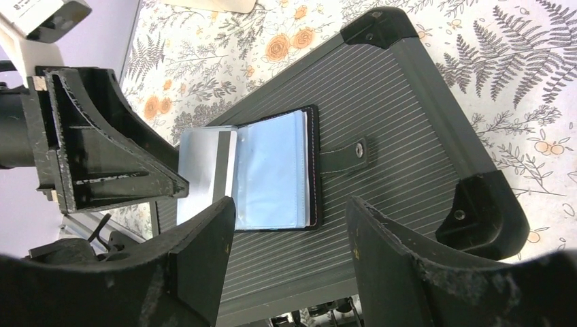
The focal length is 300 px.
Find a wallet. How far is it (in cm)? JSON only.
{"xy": [249, 161], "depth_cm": 26.4}
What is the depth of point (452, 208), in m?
0.18
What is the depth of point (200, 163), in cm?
28.9
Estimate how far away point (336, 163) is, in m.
0.23
